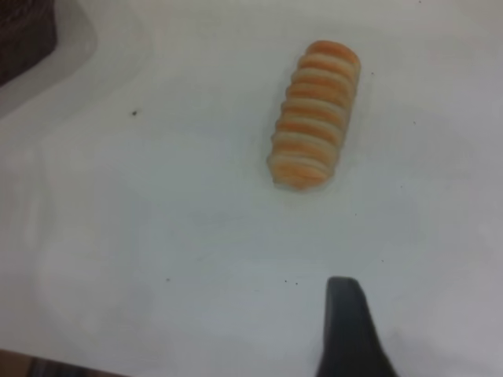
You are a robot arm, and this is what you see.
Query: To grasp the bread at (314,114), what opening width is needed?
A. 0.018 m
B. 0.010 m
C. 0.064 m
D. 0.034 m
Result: C. 0.064 m
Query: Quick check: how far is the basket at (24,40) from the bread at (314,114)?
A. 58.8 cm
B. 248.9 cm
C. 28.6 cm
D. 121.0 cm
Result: C. 28.6 cm
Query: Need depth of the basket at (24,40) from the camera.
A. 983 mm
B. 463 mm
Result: B. 463 mm
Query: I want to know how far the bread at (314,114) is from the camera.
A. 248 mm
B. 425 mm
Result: B. 425 mm
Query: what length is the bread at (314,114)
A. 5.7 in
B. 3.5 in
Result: A. 5.7 in
